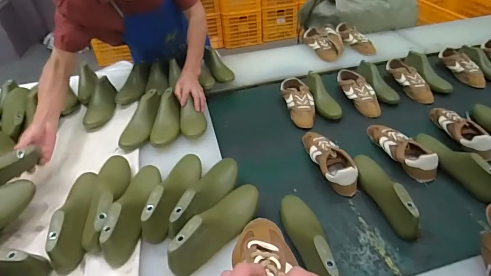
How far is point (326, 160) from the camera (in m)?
0.86
